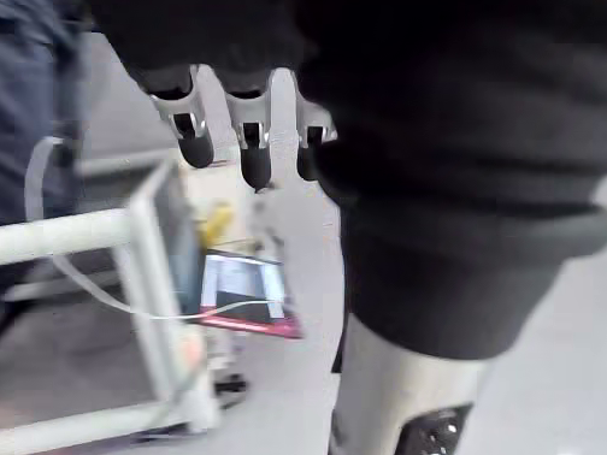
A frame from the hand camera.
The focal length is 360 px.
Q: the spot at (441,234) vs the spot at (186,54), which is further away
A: the spot at (186,54)
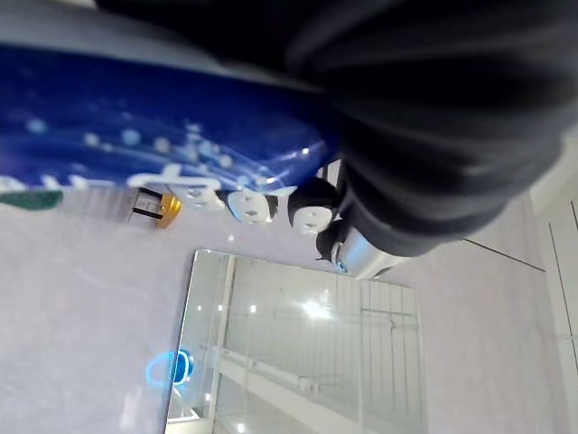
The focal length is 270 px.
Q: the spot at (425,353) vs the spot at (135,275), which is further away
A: the spot at (425,353)
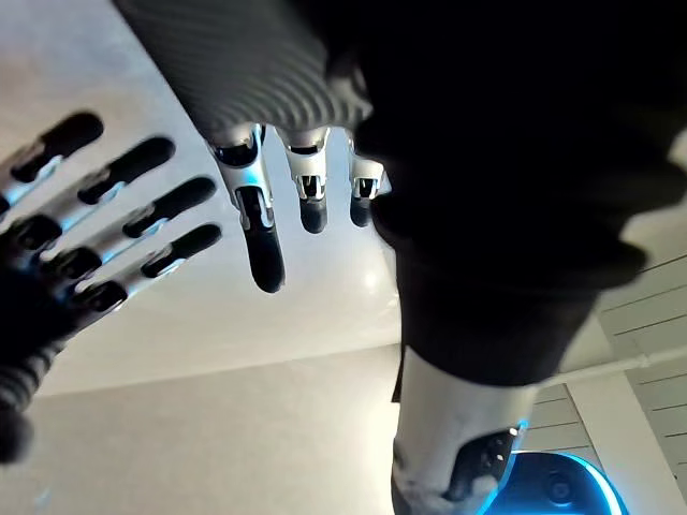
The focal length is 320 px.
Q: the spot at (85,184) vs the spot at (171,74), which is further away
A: the spot at (85,184)
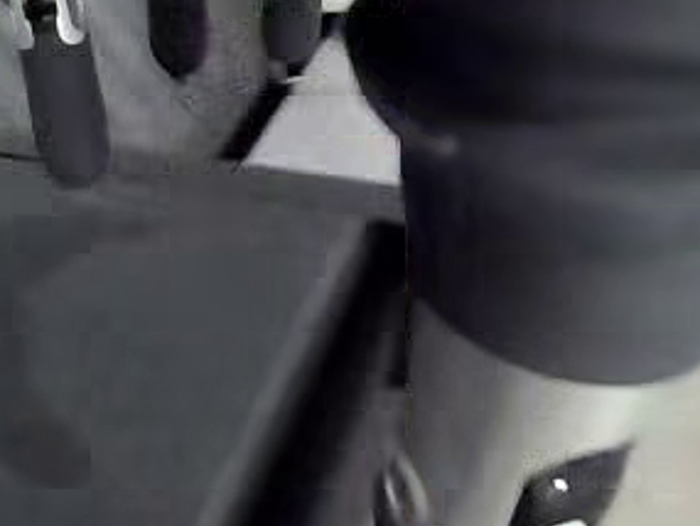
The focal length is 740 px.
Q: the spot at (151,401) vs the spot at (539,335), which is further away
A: the spot at (151,401)
